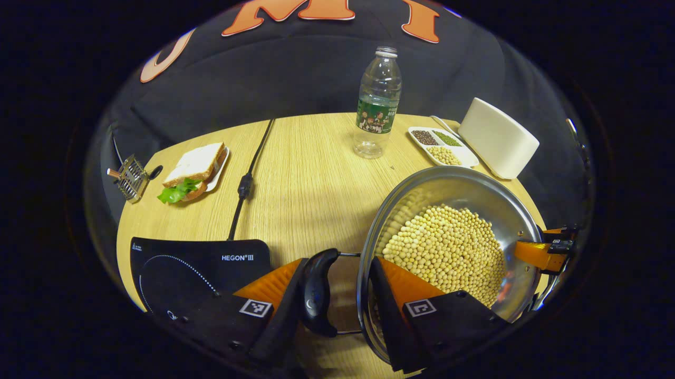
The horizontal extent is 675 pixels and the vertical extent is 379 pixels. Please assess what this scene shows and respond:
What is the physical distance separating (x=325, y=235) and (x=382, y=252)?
7.0 centimetres

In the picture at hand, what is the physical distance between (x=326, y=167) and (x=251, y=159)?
143 mm

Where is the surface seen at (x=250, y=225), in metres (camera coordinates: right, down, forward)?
(-0.110, 0.050, 0.188)

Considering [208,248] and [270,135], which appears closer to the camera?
[208,248]

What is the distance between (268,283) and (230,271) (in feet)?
0.155

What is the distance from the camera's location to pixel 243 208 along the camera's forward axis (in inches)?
8.05

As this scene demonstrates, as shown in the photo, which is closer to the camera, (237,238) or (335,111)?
(237,238)

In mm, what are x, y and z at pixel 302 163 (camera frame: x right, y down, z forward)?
(-58, -53, 275)

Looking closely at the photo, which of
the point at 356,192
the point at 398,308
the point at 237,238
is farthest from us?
the point at 356,192

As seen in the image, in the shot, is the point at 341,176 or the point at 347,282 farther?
the point at 341,176

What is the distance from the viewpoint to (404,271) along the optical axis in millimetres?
111

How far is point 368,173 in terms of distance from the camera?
26.7cm

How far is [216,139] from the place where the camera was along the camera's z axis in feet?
1.115

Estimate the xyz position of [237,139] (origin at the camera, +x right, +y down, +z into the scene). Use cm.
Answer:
(-24.1, -14.2, 33.2)

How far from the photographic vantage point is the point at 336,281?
0.154m

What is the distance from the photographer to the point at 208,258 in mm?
110

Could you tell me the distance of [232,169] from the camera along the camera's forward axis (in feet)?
0.842

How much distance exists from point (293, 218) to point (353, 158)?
16.2 centimetres

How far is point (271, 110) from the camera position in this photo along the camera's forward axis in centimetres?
39.5

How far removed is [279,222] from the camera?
19.6 cm

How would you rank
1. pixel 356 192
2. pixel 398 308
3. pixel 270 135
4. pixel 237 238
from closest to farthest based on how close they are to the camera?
pixel 398 308, pixel 237 238, pixel 356 192, pixel 270 135

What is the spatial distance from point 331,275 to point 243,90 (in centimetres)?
50.2
